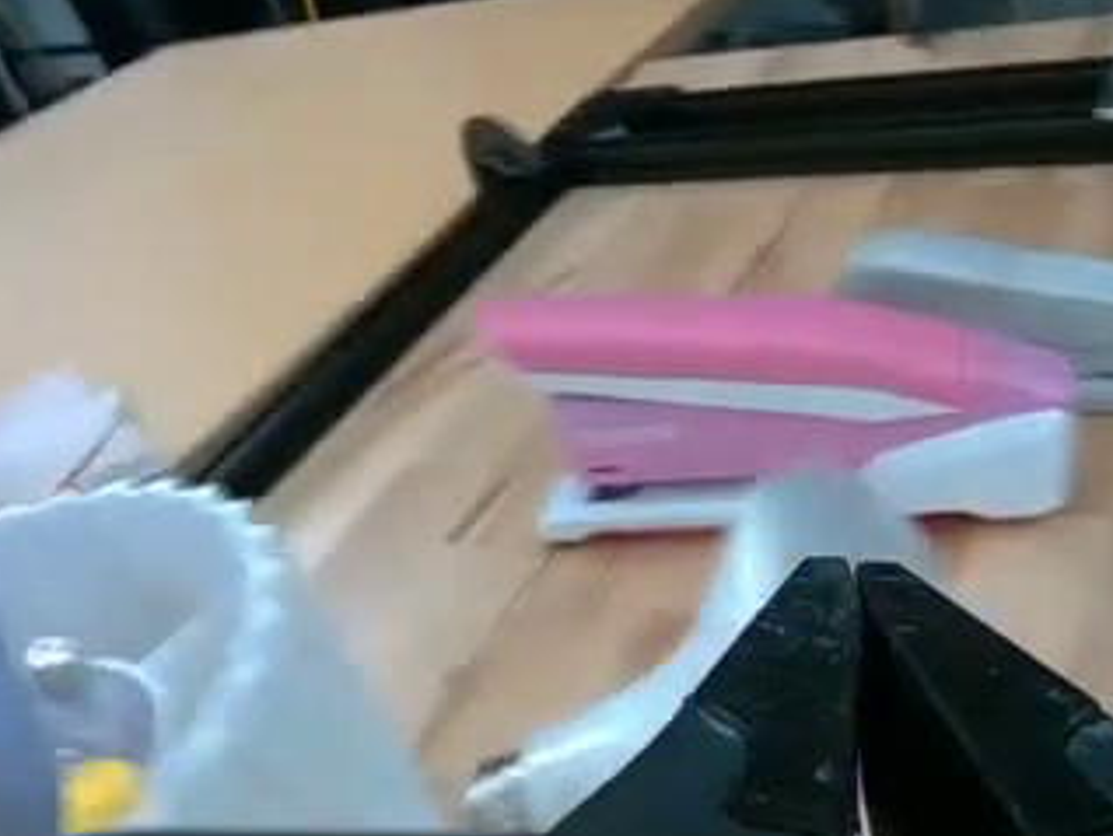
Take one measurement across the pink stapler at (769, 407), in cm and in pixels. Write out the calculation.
Physical span ≈ 15.0 cm
Edges: (555, 419), (1073, 391)
Span in the image = √((1073 - 555)² + (419 - 391)²) = 519 px
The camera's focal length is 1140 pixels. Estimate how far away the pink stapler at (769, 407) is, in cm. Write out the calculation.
Depth = focal length × physical span / span in the image = 1140 × 15.0 / 519 = 32.9 cm
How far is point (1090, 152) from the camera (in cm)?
48.7
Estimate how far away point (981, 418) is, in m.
0.310
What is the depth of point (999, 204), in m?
0.481
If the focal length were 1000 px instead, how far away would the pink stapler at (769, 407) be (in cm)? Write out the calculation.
Depth = focal length × physical span / span in the image = 1000 × 15.0 / 519 = 28.9 cm
